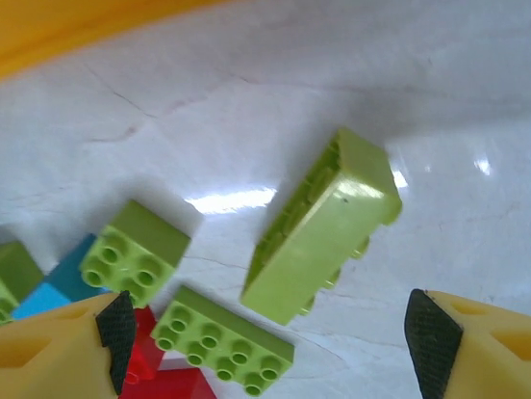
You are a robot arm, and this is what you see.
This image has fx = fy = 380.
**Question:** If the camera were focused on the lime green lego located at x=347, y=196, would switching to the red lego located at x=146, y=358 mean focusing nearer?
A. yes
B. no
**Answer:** B

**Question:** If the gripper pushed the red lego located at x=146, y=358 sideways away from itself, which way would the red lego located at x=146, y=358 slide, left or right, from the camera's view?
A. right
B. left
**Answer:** B

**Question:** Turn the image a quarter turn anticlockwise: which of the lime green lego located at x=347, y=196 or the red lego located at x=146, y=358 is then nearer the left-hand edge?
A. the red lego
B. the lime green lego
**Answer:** B

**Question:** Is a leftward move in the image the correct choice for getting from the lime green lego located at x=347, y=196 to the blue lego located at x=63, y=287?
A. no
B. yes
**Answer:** B

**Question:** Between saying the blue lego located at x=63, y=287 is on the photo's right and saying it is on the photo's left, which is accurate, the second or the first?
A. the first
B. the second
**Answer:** B

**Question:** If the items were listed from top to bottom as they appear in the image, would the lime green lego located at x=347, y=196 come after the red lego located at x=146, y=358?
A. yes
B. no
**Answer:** B

